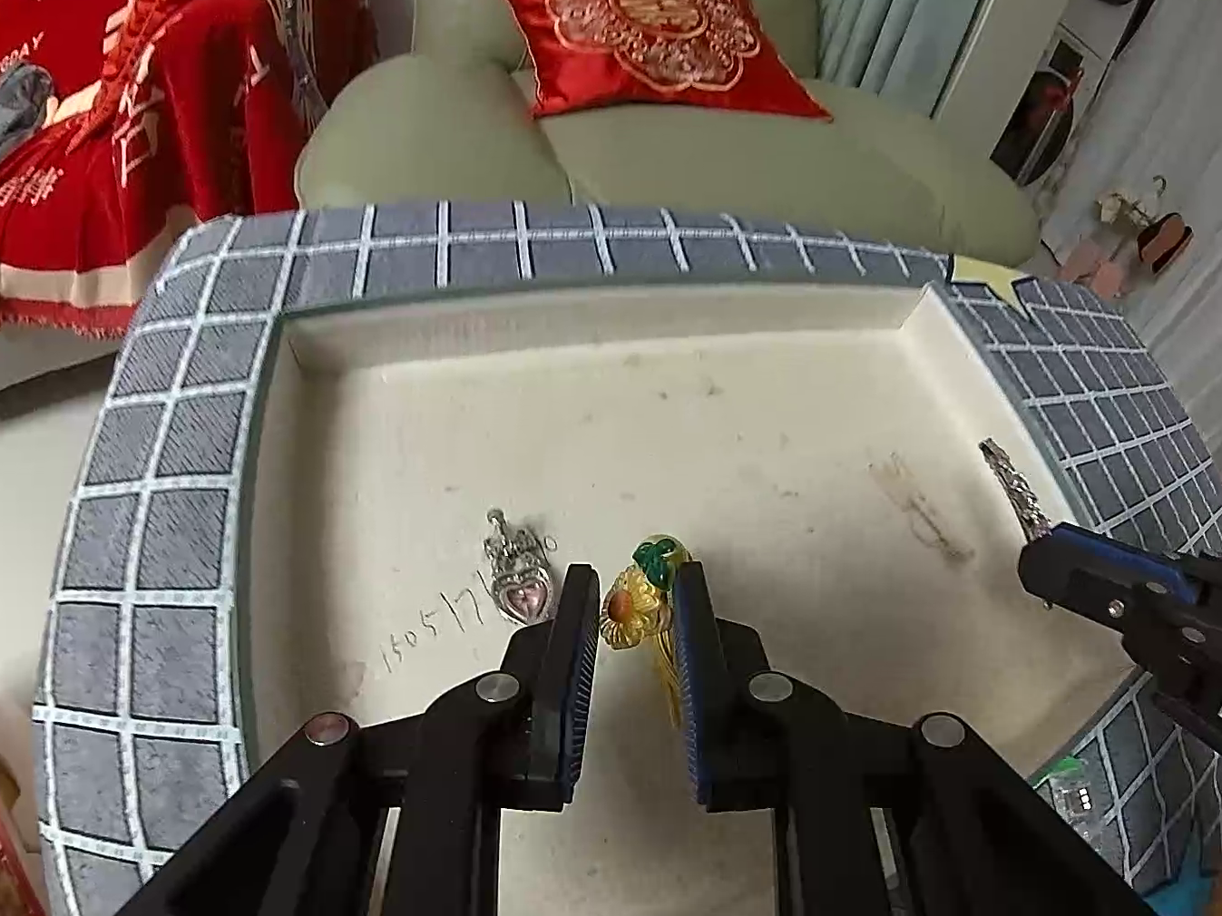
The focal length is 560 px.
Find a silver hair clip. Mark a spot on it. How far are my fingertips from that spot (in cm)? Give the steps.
Where the fingertips would meet: at (636, 582), depth: about 13.1 cm
Silver hair clip: at (522, 583), depth: about 15.4 cm
Forward = object depth - fingertip depth = 15.4 - 13.1 = 2.3 cm
Right of the fingertips: about -3.3 cm
Down from the fingertips: about 0.7 cm
Total distance = sqrt(forward^2 + right^2 + down^2) = sqrt(2.3^2 + (-3.3)^2 + 0.7^2) = 4.1 cm
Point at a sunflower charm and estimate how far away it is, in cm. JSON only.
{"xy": [638, 603], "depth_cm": 12.8}
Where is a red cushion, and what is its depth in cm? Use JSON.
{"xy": [612, 30], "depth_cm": 58.3}
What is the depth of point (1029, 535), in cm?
14.7
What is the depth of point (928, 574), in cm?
18.5
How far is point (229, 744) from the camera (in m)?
0.110
